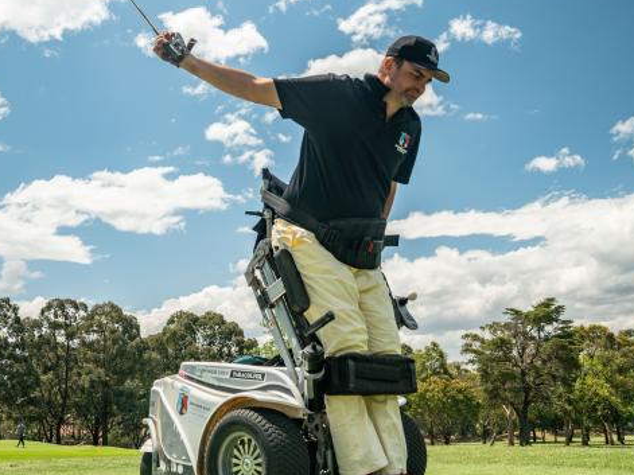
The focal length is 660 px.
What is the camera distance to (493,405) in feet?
208

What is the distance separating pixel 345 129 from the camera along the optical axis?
13.7 feet

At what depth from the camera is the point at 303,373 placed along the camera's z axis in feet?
12.6

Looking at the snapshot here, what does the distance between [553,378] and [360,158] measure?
63619 mm

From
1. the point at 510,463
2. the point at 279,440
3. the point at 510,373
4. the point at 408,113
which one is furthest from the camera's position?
the point at 510,373

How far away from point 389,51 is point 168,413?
3.17 meters

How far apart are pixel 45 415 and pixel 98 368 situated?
25.5ft

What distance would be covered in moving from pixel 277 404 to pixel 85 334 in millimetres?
67194

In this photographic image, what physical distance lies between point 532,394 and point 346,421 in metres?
63.4

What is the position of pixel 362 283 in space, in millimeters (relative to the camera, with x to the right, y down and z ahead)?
(286, 287, 4214)

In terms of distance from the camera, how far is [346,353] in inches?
149

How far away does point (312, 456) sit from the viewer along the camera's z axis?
13.4 ft

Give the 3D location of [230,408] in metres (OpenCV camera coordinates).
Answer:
(-0.57, 1.12, 4.36)

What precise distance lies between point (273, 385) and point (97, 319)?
66.5 m

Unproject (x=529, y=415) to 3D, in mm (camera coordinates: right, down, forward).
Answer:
(21716, 18179, 69573)

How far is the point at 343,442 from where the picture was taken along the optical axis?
3.67 metres

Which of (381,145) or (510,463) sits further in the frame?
(510,463)

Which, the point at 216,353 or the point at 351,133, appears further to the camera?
the point at 216,353

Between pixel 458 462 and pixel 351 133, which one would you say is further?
pixel 458 462

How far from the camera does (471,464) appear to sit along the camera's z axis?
32.3 feet

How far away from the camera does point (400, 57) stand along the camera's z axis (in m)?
4.18

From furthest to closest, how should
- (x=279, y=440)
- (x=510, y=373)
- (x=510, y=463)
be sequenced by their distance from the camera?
1. (x=510, y=373)
2. (x=510, y=463)
3. (x=279, y=440)

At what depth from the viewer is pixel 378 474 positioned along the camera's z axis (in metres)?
3.83
